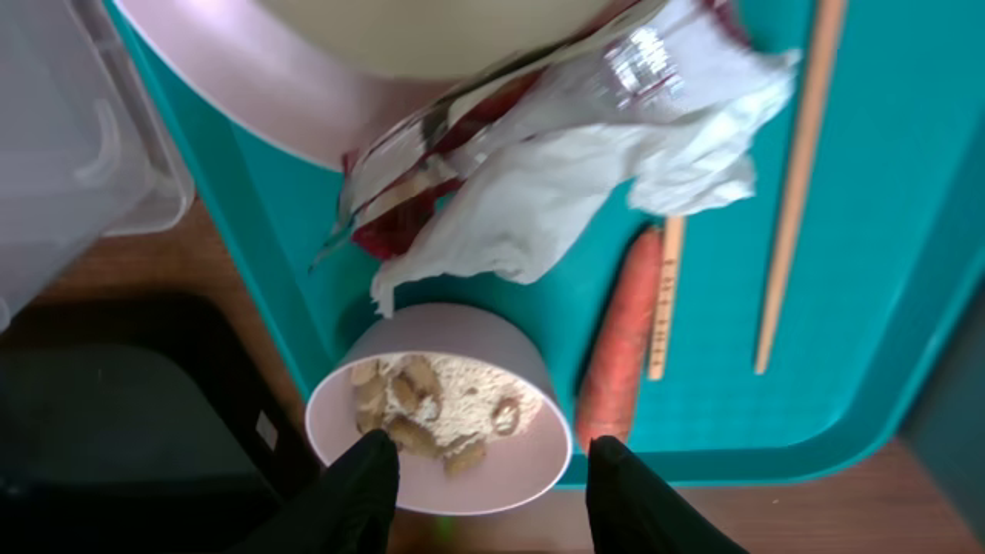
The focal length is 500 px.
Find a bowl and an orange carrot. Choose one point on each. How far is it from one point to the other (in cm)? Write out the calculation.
Bowl: at (453, 330), depth ≈ 20.7 cm
Orange carrot: at (610, 385), depth ≈ 22.9 cm
Difference across the image ≈ 7.5 cm
Depth difference = 22.9 - 20.7 = 2.2 cm
Total distance = √(difference across the image² + depth difference²) = √(7.5² + 2.2²) = 7.8 cm
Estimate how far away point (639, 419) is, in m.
0.277
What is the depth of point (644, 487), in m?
0.070
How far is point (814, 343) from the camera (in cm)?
23.7
